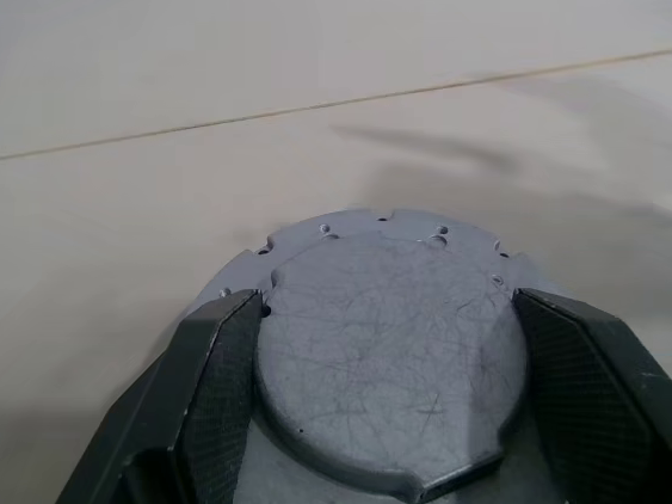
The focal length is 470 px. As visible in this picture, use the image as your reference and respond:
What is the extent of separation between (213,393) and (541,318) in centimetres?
6.1

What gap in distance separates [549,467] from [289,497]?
0.045m

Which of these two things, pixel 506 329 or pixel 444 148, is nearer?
pixel 506 329

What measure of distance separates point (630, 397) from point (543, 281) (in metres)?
0.052

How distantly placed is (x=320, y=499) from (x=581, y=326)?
0.051 m

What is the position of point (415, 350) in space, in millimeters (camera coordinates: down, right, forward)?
(19, 16, 92)

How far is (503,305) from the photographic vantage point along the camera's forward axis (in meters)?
0.099

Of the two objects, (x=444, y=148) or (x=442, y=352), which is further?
(x=444, y=148)

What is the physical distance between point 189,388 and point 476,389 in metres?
0.051

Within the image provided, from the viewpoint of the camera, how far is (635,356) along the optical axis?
0.220 feet

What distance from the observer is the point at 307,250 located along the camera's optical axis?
113 millimetres

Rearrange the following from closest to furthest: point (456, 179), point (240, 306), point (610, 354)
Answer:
point (610, 354), point (240, 306), point (456, 179)

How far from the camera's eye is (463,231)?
4.80 inches

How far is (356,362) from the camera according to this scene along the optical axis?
0.090m

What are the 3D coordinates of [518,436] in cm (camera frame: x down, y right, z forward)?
(3.4, 3.4, 8.5)

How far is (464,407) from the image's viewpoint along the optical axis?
3.25 inches

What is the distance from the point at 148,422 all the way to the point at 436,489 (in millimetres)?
45

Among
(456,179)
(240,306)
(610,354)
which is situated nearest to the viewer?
(610,354)

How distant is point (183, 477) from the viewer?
0.060 meters

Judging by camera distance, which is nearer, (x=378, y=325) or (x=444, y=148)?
(x=378, y=325)

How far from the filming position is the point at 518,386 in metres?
0.086

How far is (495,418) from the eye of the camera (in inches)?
3.20

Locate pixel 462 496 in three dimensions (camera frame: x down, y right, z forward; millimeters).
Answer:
(40, 21, 76)
